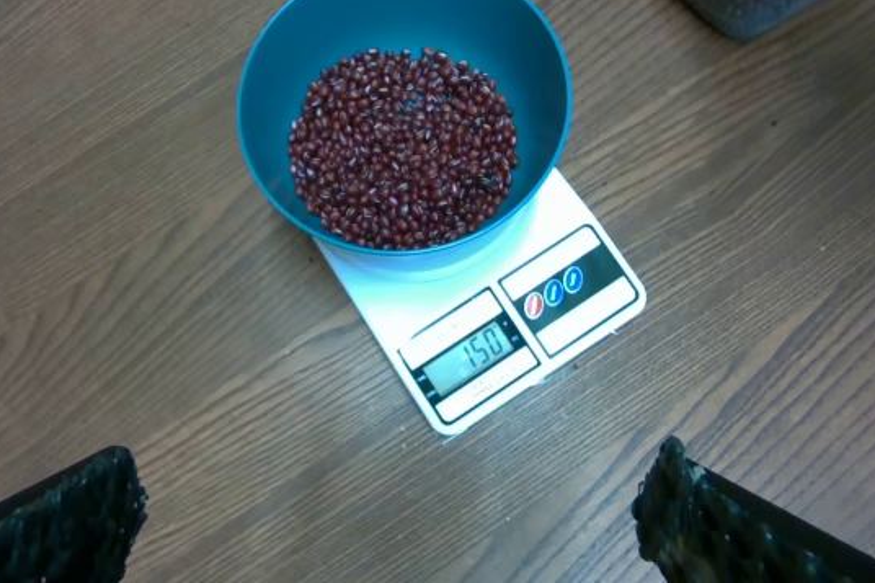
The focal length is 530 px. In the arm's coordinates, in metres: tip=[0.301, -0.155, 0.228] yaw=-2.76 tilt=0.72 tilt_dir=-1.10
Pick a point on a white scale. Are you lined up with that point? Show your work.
White scale: at (480, 320)
Where the gripper would land if it went straight down: (426, 447)
Error right in the picture ≈ 0.033 m
Error up in the picture ≈ 0.074 m
Picture right, in the arm's axes = (cos(yaw), sin(yaw)) = (cos(-2.76), sin(-2.76)) = (-0.928, -0.372)
Picture up, in the arm's axes = (-sin(yaw), cos(yaw)) = (0.372, -0.928)
Move = error right · picture right + error up · picture up = 0.033 · (-0.928, -0.372) + 0.074 · (0.372, -0.928) = (-0.003, -0.081) m
Goal = tip + move = (0.301, -0.155) + (-0.003, -0.081) = (0.298, -0.236) m
Length of the move = √((-0.003)² + (-0.081)²) = 0.081 m
Lined up (within 0.02 m)? 0.081 ≥ 0.02, so no
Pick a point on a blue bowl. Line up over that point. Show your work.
Blue bowl: at (490, 28)
Where the gripper would land if it went straight down: (426, 447)
Error right in the picture ≈ 0.038 m
Error up in the picture ≈ 0.229 m
Picture right, in the arm's axes = (cos(yaw), sin(yaw)) = (cos(-2.76), sin(-2.76)) = (-0.928, -0.372)
Picture up, in the arm's axes = (-sin(yaw), cos(yaw)) = (0.372, -0.928)
Move = error right · picture right + error up · picture up = 0.038 · (-0.928, -0.372) + 0.229 · (0.372, -0.928) = (0.050, -0.227) m
Goal = tip + move = (0.301, -0.155) + (0.050, -0.227) = (0.351, -0.382) m
Length of the move = √(0.050² + (-0.227)²) = 0.232 m
Lined up before the move (within 0.02 m)? 0.232 ≥ 0.02, so no
